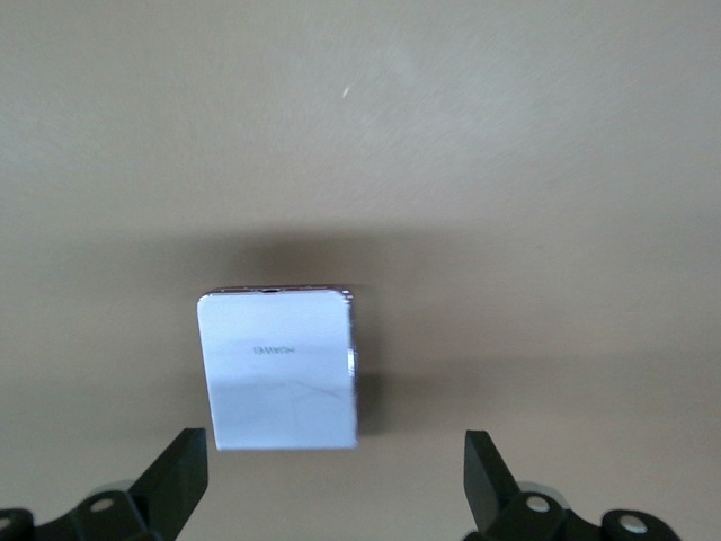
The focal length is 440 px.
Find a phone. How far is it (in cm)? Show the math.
Pixel: (278, 349)
Opposite edges: (205, 369), (355, 366)
Apparent size = sqrt((355 - 205)^2 + (369 - 366)^2) = 150 px
Actual size: about 7.3 cm
Distance = focal length * actual size / apparent size = 440 * 7.3 / 150 = 21.4 cm
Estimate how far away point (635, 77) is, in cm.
20.1
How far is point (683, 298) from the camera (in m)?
0.22
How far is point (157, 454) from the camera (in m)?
0.24
